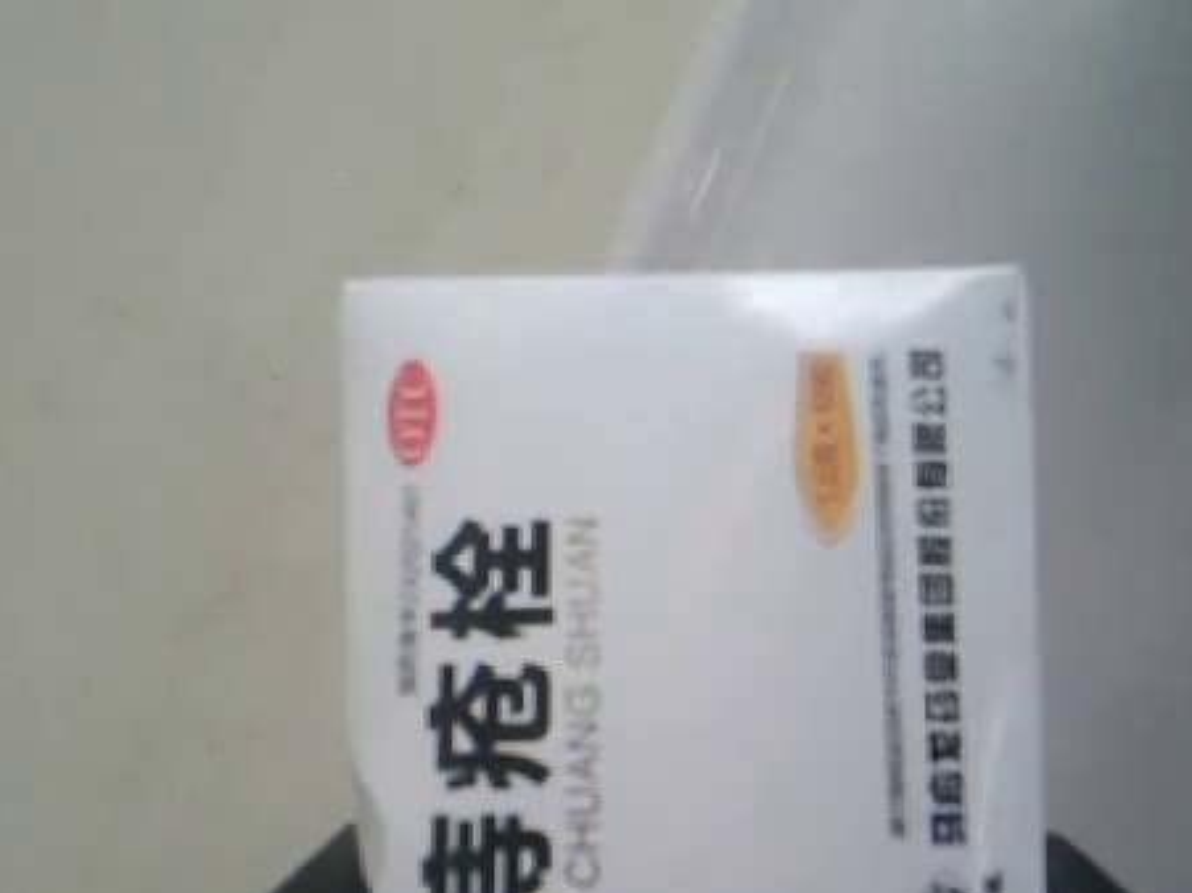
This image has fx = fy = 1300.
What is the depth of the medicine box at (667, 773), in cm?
9.5
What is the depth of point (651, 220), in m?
0.20
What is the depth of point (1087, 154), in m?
0.19
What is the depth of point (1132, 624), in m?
0.18
